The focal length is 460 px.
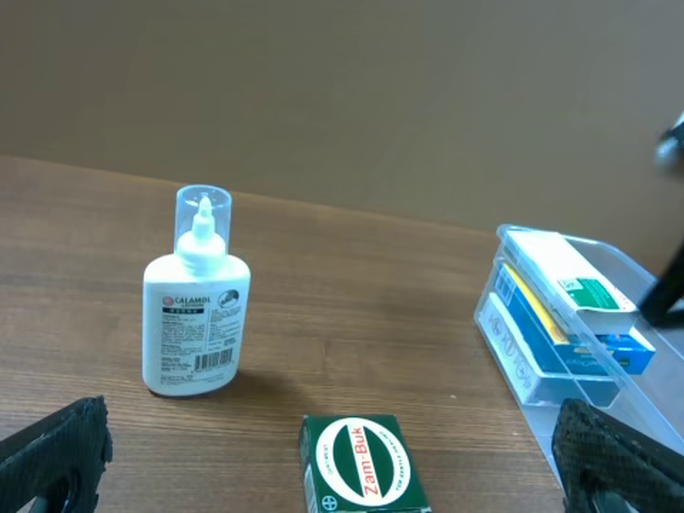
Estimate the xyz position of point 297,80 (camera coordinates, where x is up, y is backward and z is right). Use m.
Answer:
(0.209, -0.548, -0.054)

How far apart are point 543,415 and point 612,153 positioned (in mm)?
442

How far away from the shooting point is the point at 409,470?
0.267 metres

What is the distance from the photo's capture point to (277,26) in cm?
51.6

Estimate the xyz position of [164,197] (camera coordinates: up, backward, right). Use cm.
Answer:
(7.1, -55.1, -21.3)

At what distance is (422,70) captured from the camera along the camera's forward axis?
21.96 inches

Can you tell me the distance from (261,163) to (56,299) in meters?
0.306

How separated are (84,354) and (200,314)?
0.371ft

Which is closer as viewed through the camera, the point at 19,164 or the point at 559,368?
the point at 559,368

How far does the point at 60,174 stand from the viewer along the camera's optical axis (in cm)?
54.1

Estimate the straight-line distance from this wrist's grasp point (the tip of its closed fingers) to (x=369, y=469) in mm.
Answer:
189

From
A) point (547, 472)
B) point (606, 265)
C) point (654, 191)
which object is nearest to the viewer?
point (547, 472)

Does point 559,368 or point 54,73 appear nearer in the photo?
point 559,368

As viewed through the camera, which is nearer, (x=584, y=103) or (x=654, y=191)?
(x=584, y=103)

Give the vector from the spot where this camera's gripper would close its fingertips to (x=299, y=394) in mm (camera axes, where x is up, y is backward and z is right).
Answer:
(-66, -239, -28)

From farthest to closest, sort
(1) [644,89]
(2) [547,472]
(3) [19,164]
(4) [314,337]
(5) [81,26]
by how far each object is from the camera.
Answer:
1. (1) [644,89]
2. (3) [19,164]
3. (5) [81,26]
4. (4) [314,337]
5. (2) [547,472]

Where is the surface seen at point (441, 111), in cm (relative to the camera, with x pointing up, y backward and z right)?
(18.3, -58.6, 12.5)

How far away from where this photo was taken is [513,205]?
66.8 cm

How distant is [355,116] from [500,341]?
0.324m

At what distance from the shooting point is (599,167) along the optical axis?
0.649 m

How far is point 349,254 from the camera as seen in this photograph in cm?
53.0

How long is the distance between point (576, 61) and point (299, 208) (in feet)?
1.277

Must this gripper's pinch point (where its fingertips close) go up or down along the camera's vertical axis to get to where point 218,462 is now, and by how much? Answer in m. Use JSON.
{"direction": "down", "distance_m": 0.089}

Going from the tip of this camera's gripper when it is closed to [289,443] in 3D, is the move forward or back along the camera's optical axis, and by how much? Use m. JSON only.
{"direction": "forward", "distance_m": 0.200}

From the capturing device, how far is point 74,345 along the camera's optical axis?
325mm

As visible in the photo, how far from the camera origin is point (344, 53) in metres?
0.538

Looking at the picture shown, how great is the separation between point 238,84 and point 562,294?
41.8 cm
